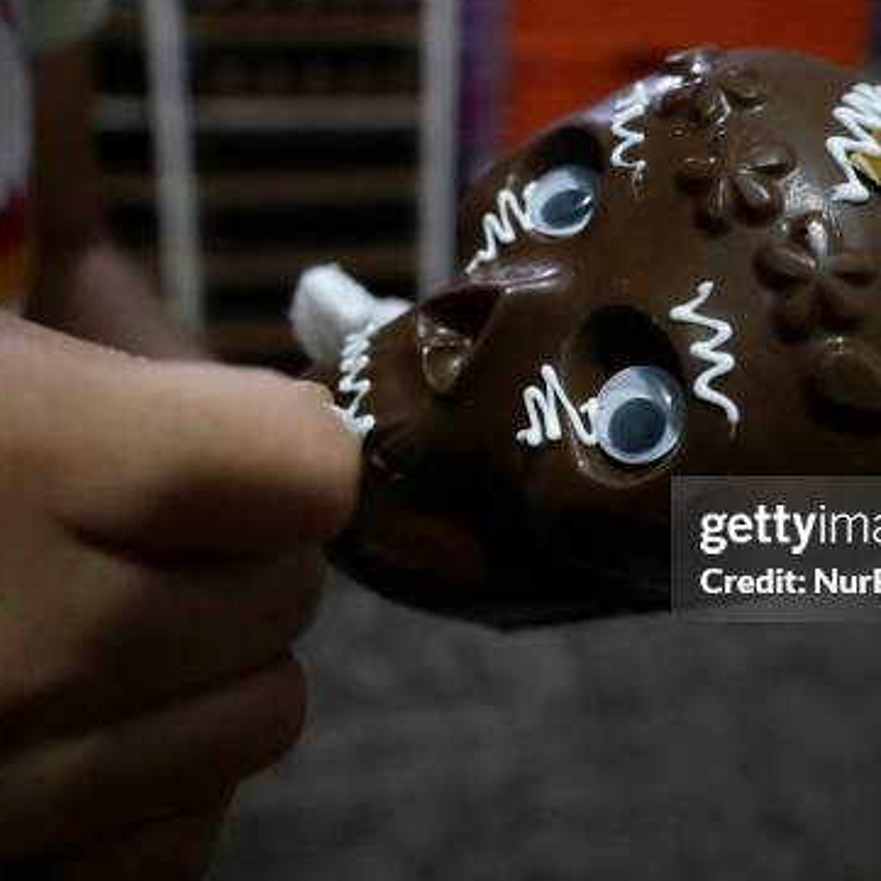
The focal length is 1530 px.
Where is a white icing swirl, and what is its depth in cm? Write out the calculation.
Position in the image: (708, 352)
Edges: (699, 284), (730, 435)
Size in pixels = sqrt((730 - 699)**2 + (435 - 284)**2) = 154 px
Real size ~ 2.6 cm
Distance from the camera = focal length * real size / size in pixels = 1530 * 2.6 / 154 = 25.8 cm
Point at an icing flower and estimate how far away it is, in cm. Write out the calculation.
Position in the image: (738, 184)
Edges: (684, 189), (794, 167)
Size in pixels = sqrt((794 - 684)**2 + (189 - 167)**2) = 112 px
Real size ~ 1.9 cm
Distance from the camera = focal length * real size / size in pixels = 1530 * 1.9 / 112 = 26.0 cm
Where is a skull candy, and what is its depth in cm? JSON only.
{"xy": [684, 333], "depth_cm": 25.9}
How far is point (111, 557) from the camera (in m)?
0.20
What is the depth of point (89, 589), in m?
0.20
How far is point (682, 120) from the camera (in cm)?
27.5
